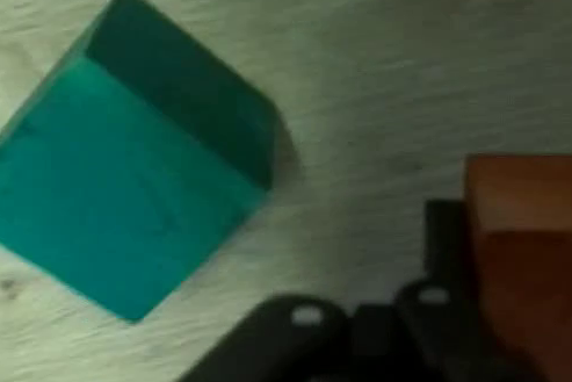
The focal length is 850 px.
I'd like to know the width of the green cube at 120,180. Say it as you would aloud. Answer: Five centimetres
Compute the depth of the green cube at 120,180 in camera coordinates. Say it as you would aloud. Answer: Nineteen centimetres
